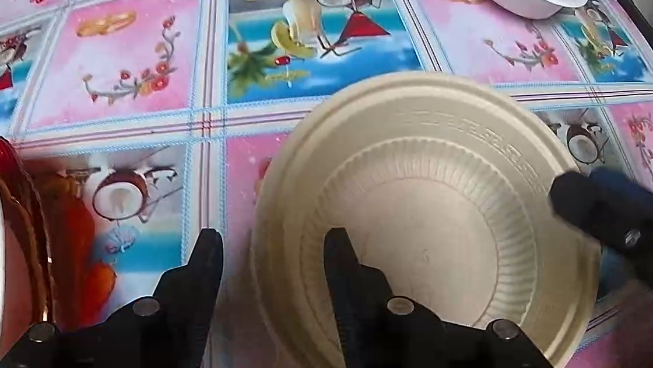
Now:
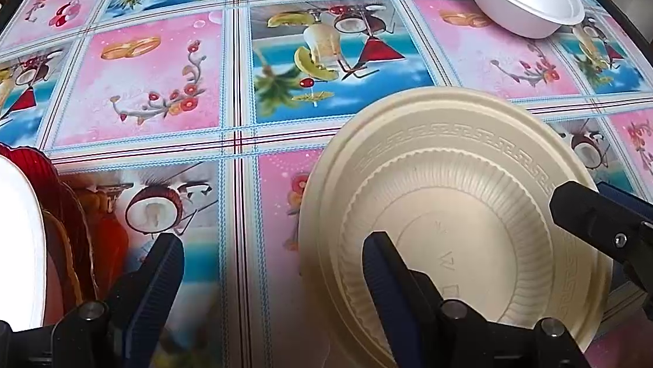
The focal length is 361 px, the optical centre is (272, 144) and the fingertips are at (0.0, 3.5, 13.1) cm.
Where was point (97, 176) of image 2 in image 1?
[66, 160]
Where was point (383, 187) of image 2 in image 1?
[356, 176]
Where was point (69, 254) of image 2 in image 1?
[33, 245]
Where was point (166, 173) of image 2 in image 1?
[133, 157]
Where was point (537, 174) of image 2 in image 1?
[525, 169]
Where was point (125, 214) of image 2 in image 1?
[92, 200]
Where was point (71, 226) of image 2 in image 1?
[35, 214]
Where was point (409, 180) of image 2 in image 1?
[385, 170]
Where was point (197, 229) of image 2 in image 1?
[161, 217]
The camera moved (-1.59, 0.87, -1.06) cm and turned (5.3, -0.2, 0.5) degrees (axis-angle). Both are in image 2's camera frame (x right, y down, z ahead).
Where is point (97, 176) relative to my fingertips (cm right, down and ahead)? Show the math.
Match in image 1: (66, 160)
Lens distortion: too large to triangulate
Depth ≈ 20.1 cm
Right of the camera ≈ -10.7 cm
Down from the camera ≈ 1.9 cm
From the fingertips = (right, down, depth) − fingertips = (-10.7, 1.9, 20.1) − (0.0, 3.5, 13.1) = (-10.7, -1.6, 7.0) cm
Would the fingertips close on that exact spot? no
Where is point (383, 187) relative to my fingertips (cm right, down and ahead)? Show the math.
Match in image 1: (356, 176)
Lens distortion: too large to triangulate
Depth ≈ 17.5 cm
Right of the camera ≈ 5.6 cm
Down from the camera ≈ 2.1 cm
From the fingertips = (right, down, depth) − fingertips = (5.6, 2.1, 17.5) − (0.0, 3.5, 13.1) = (5.6, -1.4, 4.4) cm
Would the fingertips close on that exact spot? no
